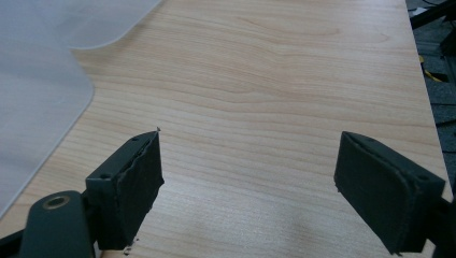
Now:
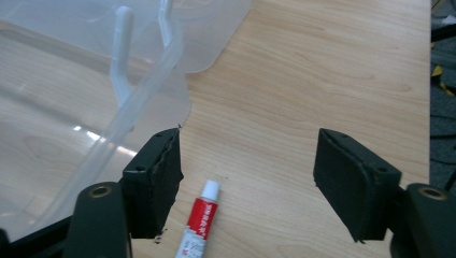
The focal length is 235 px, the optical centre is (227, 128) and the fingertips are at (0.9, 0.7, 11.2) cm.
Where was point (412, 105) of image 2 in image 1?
[396, 56]
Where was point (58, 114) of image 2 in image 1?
out of view
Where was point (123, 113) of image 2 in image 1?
out of view
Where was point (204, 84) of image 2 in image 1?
[116, 65]
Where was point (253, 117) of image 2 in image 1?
[178, 96]
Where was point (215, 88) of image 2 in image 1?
[129, 68]
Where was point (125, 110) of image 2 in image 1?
out of view
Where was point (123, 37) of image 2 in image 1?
out of view
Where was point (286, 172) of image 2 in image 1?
[224, 163]
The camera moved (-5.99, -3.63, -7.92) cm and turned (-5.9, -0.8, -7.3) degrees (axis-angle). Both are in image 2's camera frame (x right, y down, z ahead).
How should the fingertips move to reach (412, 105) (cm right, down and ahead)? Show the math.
Match in image 1: (396, 56)
Lens distortion: small
With the camera's turn undone = (396, 56) rotated by (5.9, 0.8, 7.3) degrees = (417, 51)
Shift in y = 51 - 105 = -54 px
Pixels from centre = 51 - 128 = -77 px
Depth = (focal length * move down - pixels from centre * move ahead) / shift = (235 * (-3.63) - (-77) * (-7.92)) / (-54) = (-853.05 - 609.84) / (-54) = -1462.89 / (-54) = 27.1 cm
Right of the camera ~ 21.6 cm
Down from the camera ~ -2.7 cm
From the fingertips = (right, down, depth) - fingertips = (21.6, -2.7, 27.1) - (0.9, 0.7, 11.2) = (20.7, -3.4, 15.9) cm
Between the fingers? no
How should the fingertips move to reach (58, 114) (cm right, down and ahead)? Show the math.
Match in image 1: out of view, so can't triangulate
Estimated depth ~ 25.9 cm
Right of the camera ~ -18.9 cm
Down from the camera ~ -1.6 cm
From the fingertips = (right, down, depth) - fingertips = (-18.9, -1.6, 25.9) - (0.9, 0.7, 11.2) = (-19.8, -2.3, 14.7) cm
Between the fingers? no
